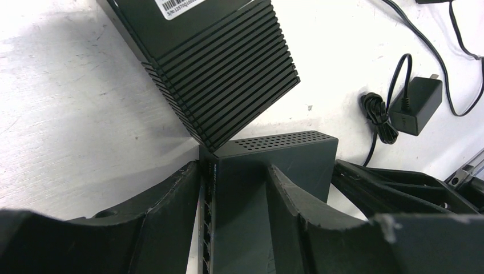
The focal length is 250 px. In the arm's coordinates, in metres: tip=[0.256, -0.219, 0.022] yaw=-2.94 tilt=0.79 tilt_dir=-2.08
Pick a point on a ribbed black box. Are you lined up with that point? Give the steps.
Ribbed black box: at (212, 53)
Going straight down, the gripper lands at: (232, 168)
Offset right in the picture ≈ -0.017 m
Offset up in the picture ≈ 0.065 m
Picture right, in the arm's axes = (cos(yaw), sin(yaw)) = (cos(-2.94), sin(-2.94)) = (-0.980, -0.200)
Picture up, in the arm's axes = (-sin(yaw), cos(yaw)) = (0.200, -0.980)
Move = offset right × picture right + offset up × picture up = -0.017 × (-0.980, -0.200) + 0.065 × (0.200, -0.980) = (0.030, -0.060) m
Target = tip + move = (0.256, -0.219) + (0.030, -0.060) = (0.286, -0.279) m
Distance to move = √(0.030² + (-0.060)²) = 0.067 m
Lined up (within 0.02 m)? 0.067 ≥ 0.02, so no
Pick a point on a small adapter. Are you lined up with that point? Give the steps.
Small adapter: at (412, 109)
Going straight down, the gripper lands at: (232, 168)
Offset right in the picture ≈ 0.190 m
Offset up in the picture ≈ 0.018 m
Picture right, in the arm's axes = (cos(yaw), sin(yaw)) = (cos(-2.94), sin(-2.94)) = (-0.980, -0.200)
Picture up, in the arm's axes = (-sin(yaw), cos(yaw)) = (0.200, -0.980)
Move = offset right × picture right + offset up × picture up = 0.190 × (-0.980, -0.200) + 0.018 × (0.200, -0.980) = (-0.183, -0.056) m
Target = tip + move = (0.256, -0.219) + (-0.183, -0.056) = (0.073, -0.275) m
Distance to move = √((-0.183)² + (-0.056)²) = 0.191 m
Lined up (within 0.02 m)? 0.191 ≥ 0.02, so no
